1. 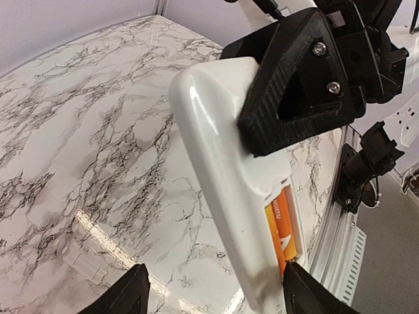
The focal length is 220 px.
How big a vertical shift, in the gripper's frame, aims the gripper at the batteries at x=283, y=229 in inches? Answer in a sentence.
Move 0.6 inches up.
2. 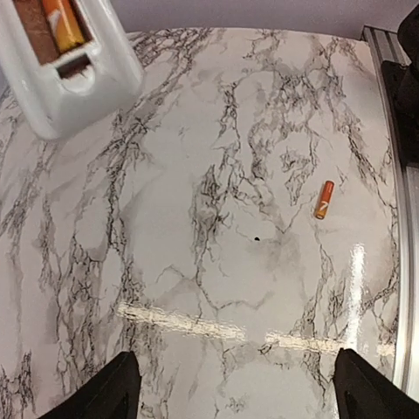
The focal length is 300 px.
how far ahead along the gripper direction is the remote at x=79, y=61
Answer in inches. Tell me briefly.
Around 1.4 inches to go.
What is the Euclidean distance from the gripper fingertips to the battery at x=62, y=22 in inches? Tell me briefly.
Roughly 5.5 inches.
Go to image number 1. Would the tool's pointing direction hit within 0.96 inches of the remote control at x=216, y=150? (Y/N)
N.
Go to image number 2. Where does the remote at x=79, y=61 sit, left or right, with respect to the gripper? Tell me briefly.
The remote at x=79, y=61? left.
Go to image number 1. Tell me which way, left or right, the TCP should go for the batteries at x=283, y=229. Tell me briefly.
Right, judging by the image.
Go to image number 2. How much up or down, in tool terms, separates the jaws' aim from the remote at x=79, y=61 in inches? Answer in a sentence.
Nudge it 4.0 inches up.
